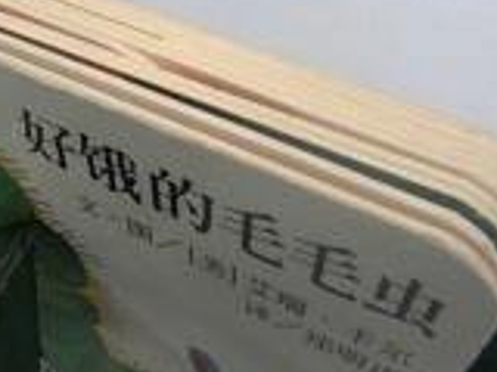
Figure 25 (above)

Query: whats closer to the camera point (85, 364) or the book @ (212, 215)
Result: the book @ (212, 215)
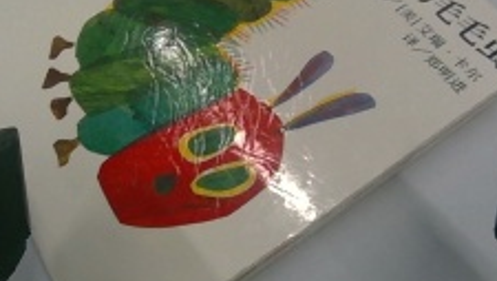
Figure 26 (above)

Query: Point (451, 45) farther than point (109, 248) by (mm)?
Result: 20 millimeters
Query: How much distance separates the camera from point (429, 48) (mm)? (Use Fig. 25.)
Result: 277 millimeters
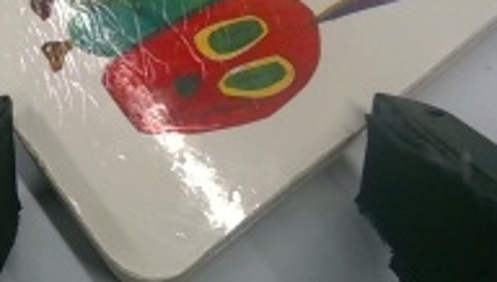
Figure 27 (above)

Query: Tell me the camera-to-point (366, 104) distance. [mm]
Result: 100 millimeters
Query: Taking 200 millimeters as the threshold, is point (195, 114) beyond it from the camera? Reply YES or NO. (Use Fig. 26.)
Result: NO
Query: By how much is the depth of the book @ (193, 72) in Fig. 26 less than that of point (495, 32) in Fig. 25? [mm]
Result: 158 millimeters
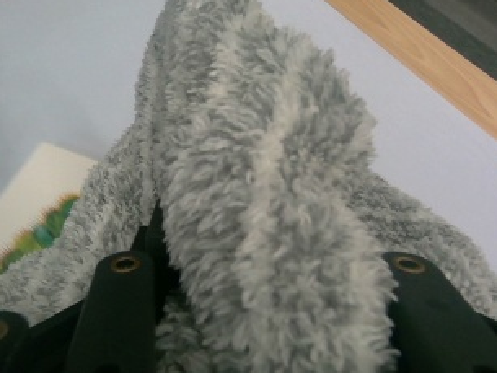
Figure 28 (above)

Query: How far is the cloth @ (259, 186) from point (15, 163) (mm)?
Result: 226 millimeters
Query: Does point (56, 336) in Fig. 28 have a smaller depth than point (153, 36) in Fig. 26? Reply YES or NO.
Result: YES
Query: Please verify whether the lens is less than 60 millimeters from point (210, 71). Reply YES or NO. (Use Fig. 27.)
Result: NO
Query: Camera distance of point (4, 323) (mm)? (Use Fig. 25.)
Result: 74 millimeters
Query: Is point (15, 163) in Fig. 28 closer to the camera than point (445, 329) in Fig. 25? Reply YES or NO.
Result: NO
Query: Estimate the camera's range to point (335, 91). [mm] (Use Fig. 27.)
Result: 100 millimeters
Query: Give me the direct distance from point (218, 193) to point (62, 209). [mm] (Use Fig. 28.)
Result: 170 millimeters
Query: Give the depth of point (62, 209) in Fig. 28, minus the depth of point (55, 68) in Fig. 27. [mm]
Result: 112 millimeters
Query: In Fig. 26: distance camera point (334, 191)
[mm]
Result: 114 millimeters
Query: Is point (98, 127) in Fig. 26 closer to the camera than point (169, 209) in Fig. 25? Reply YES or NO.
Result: NO
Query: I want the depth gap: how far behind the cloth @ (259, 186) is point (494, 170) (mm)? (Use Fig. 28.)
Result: 214 millimeters
